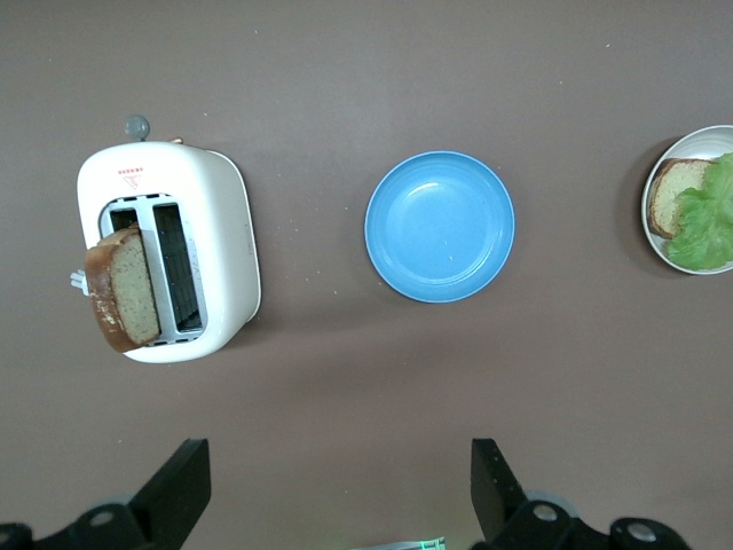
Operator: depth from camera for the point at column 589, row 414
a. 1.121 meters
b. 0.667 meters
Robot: b. 0.667 meters
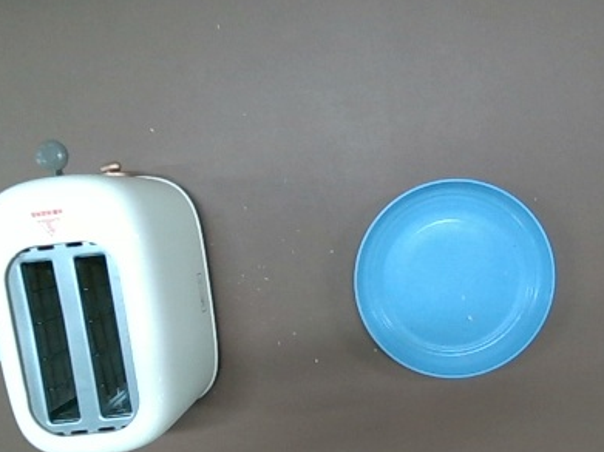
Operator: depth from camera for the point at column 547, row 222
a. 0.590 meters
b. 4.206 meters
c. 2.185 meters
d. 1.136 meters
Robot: a. 0.590 meters
